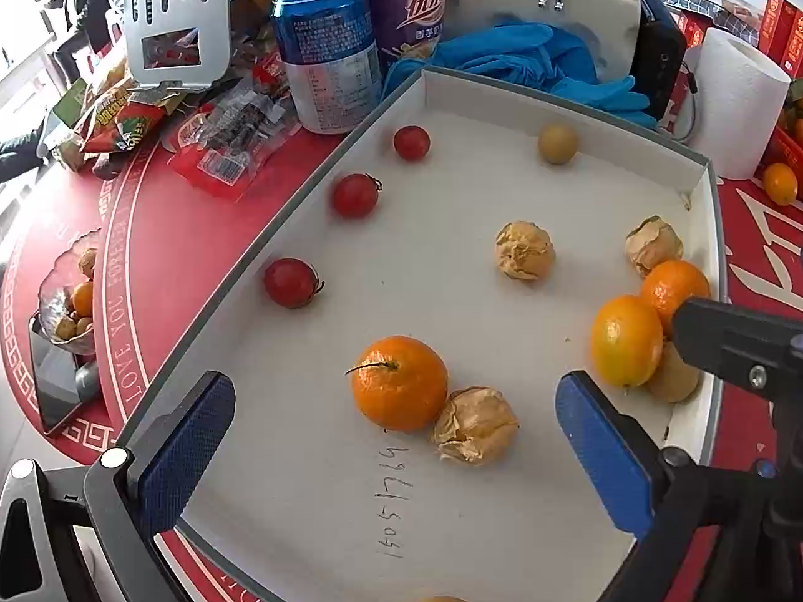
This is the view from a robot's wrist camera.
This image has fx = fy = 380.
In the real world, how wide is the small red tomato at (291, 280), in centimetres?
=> About 2.4 centimetres
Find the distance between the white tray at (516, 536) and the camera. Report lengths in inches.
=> About 4.5 inches
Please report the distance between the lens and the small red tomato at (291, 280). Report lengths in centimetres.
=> About 16.8 centimetres
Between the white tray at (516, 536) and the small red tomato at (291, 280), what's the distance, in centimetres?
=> About 14.5 centimetres
